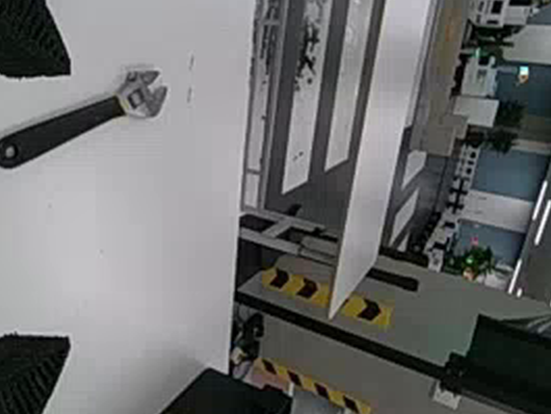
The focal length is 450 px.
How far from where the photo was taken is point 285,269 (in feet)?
9.369

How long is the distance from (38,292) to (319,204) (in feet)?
10.343

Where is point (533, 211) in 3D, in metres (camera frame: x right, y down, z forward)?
(6.313, 0.101, 11.650)

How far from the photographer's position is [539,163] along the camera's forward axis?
37.993ft

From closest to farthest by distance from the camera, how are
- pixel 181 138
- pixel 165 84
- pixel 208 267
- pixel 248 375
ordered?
pixel 165 84, pixel 181 138, pixel 208 267, pixel 248 375

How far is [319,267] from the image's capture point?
285.3 centimetres

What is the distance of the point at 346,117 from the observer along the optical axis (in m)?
3.567

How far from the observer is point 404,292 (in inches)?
111.40

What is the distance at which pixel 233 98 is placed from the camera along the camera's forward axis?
605 millimetres

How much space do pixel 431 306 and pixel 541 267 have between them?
7.603 metres

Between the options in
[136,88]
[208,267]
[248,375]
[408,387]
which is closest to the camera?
[136,88]

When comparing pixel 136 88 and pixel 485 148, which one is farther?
pixel 485 148

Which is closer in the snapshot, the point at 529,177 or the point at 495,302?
the point at 495,302

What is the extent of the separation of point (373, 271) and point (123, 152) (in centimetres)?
218.6

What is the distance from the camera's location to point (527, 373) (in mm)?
1622

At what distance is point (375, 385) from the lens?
2687mm

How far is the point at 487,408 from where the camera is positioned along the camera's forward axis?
7.981 ft

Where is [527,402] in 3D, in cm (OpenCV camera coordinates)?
(82.5, 64.7, 155.6)

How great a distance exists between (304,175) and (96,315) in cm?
264.0

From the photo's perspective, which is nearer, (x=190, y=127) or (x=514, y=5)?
(x=190, y=127)

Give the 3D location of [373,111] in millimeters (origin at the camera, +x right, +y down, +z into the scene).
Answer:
(274, -273, 1313)

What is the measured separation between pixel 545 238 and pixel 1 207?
35.344 feet

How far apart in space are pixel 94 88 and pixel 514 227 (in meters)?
12.943
